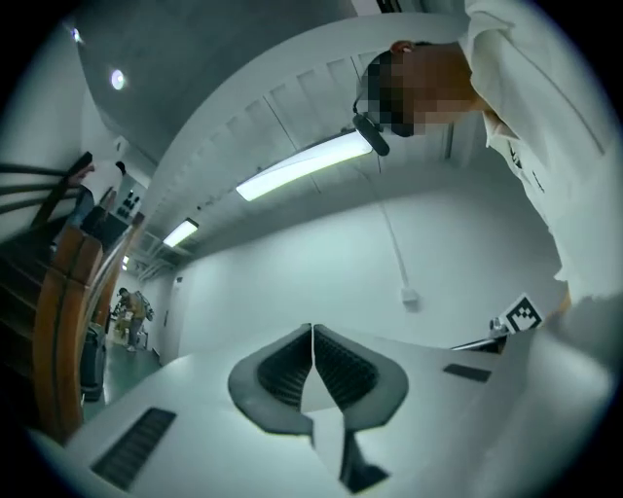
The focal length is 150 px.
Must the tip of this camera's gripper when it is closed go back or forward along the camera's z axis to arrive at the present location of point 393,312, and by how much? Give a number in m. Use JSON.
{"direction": "forward", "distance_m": 0.724}

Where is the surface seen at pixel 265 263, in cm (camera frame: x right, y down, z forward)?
(-48.8, 13.7, 157.0)

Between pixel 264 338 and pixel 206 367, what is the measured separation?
3.449 feet

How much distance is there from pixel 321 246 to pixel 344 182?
833mm

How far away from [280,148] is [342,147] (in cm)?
65.8

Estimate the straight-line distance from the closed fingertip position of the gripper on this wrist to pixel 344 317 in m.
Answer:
0.98

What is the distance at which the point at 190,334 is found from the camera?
5.451ft

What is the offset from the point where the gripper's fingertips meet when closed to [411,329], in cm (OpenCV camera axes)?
(62.0, 43.4, 62.8)

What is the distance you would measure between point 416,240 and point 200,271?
305.0 cm

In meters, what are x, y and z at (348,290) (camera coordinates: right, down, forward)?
(0.283, 0.294, 1.045)

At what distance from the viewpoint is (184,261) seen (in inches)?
112.64

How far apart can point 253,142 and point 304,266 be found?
4.197 feet

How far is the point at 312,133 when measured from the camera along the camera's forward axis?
110.9cm

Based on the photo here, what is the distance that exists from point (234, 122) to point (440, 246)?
77.36 inches

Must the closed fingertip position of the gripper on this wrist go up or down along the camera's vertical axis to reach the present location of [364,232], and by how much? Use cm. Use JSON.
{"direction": "up", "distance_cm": 20.3}

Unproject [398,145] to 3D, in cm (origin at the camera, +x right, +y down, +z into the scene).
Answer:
(86.9, -103.2, 112.2)

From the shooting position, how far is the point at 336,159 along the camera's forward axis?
98.1 centimetres

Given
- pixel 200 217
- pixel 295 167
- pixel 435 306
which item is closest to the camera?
pixel 435 306

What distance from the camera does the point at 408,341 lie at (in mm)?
712

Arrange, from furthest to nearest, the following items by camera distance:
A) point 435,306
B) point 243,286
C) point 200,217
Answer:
point 200,217
point 243,286
point 435,306

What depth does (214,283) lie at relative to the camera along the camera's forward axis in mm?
1870

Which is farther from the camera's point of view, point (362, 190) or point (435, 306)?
point (362, 190)

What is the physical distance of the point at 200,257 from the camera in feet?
8.13

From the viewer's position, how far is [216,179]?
1487 mm

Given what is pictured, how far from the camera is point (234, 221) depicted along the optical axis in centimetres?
218.5

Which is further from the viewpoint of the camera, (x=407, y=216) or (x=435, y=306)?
(x=407, y=216)

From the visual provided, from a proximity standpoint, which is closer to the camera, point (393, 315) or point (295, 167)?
point (393, 315)
